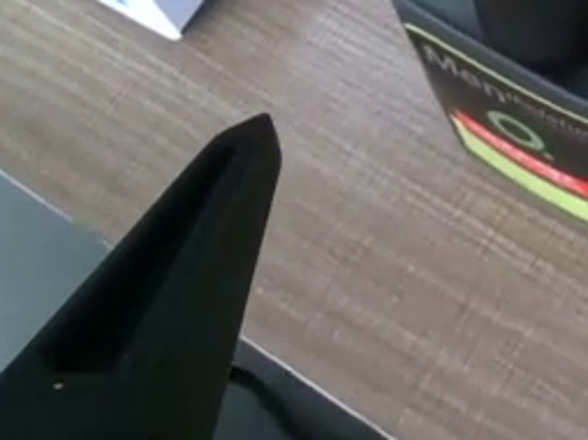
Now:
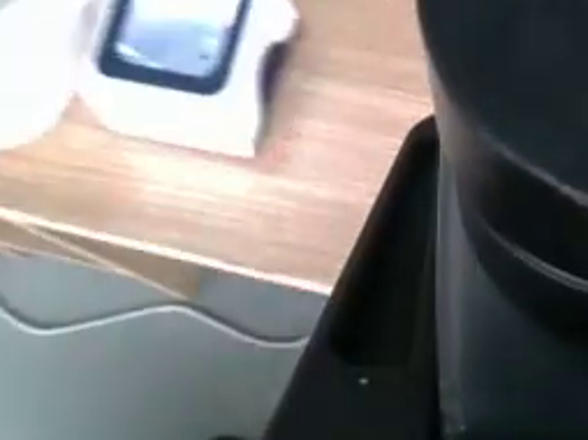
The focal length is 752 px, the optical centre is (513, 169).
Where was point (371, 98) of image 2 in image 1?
out of view
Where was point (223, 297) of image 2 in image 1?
hidden
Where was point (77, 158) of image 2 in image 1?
out of view
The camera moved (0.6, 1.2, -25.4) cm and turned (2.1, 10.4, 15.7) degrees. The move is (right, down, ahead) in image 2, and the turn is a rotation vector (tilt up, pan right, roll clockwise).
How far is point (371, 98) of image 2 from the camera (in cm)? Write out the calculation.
Same point in image 1: out of view, so can't triangulate
Depth ~ 50.5 cm
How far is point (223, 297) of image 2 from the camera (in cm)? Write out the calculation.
Same point in image 1: hidden, so can't triangulate
Depth ~ 115.1 cm
